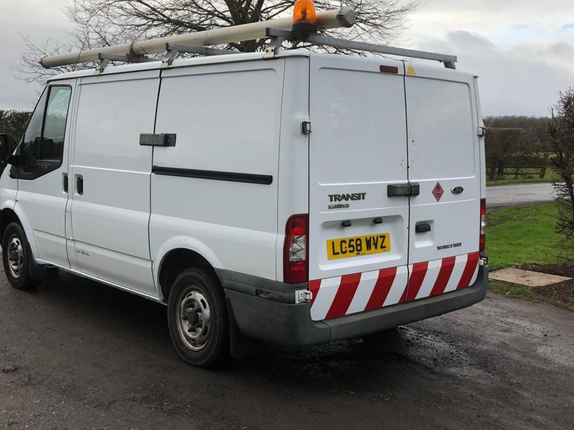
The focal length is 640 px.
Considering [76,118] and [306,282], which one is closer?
[306,282]

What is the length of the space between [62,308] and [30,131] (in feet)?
6.27

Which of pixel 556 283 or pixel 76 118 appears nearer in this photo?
pixel 76 118

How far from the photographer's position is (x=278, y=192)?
4164 mm

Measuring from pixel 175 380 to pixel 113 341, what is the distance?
116cm

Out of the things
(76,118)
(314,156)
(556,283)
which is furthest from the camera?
(556,283)

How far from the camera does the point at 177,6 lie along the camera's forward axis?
1676cm

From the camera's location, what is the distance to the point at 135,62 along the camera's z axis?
20.3 feet

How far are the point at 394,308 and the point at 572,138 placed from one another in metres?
4.27

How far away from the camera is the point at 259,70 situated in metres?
4.35

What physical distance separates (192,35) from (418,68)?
78.5 inches

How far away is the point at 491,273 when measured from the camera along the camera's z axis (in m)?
8.55

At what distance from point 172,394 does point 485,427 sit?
82.9 inches

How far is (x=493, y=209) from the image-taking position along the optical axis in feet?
55.3

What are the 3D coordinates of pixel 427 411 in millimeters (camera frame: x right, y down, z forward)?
(928, 1293, 4169)

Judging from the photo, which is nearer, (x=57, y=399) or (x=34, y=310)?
(x=57, y=399)

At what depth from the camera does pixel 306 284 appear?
419cm

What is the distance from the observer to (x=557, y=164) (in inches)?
315

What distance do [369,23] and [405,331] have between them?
12.8 m

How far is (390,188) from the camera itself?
15.1 feet

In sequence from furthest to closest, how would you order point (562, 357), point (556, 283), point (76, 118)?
1. point (556, 283)
2. point (76, 118)
3. point (562, 357)

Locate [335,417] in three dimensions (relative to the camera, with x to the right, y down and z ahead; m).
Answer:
(0.32, 1.31, 4.13)

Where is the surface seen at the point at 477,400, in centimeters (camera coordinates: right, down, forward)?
(131, 128, 434)
